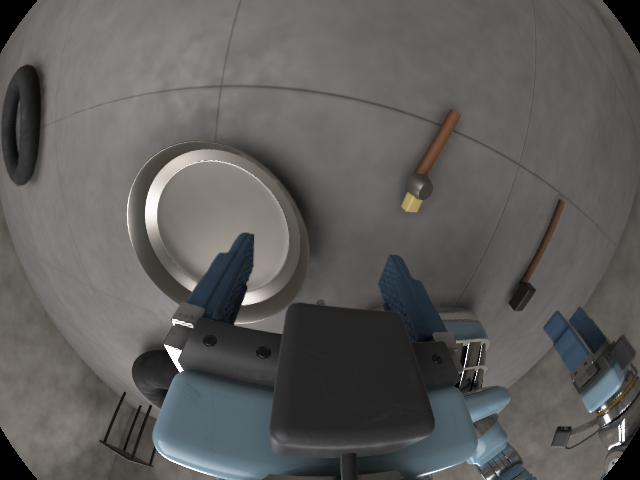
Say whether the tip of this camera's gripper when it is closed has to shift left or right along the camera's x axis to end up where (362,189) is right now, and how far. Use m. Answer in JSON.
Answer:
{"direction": "right", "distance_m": 0.084}

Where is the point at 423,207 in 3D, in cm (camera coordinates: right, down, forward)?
(22.5, -7.1, 44.7)

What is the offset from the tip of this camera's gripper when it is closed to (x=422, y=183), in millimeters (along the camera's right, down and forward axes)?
(191, -120, 219)

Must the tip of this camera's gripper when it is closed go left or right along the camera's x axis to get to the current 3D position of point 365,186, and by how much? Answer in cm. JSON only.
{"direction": "right", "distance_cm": 9.0}

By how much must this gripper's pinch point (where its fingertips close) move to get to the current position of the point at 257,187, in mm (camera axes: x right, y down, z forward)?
(-124, -119, 264)

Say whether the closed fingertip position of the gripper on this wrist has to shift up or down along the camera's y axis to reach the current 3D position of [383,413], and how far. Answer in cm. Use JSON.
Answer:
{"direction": "down", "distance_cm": 1.6}

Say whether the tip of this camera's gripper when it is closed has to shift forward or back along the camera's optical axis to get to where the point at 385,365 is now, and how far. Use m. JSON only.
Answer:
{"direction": "back", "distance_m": 0.117}

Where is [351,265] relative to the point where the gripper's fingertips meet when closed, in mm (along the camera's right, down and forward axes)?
(74, 45, 359)

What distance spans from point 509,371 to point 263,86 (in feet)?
6.71

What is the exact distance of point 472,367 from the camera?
415 mm

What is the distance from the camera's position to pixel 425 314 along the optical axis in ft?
0.33

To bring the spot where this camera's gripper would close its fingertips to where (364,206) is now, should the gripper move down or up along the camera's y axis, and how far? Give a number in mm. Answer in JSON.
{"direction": "up", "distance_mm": 83}

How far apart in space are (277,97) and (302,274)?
0.35 metres

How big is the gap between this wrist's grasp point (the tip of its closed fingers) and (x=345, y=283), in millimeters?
401

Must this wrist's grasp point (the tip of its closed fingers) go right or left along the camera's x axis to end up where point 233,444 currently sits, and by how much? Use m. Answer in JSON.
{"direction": "left", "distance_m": 0.020}

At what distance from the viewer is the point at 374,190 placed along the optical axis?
43.1cm

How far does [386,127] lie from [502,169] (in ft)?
1.04

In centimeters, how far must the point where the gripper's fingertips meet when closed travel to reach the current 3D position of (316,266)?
36.4

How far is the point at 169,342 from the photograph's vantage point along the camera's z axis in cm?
6.3

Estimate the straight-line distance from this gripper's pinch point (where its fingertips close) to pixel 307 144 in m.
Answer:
0.30
